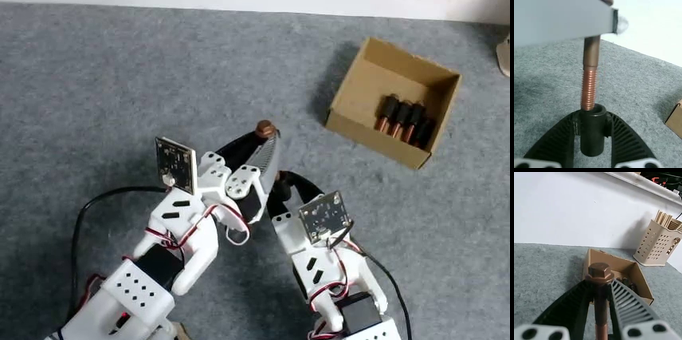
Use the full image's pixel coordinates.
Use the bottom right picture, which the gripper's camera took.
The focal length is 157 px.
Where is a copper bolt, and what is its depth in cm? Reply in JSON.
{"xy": [599, 301], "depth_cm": 12.0}
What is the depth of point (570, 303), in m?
0.098
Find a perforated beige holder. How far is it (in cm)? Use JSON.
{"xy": [661, 243], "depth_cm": 55.9}
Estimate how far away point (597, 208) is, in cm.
48.4
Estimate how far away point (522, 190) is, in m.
0.361
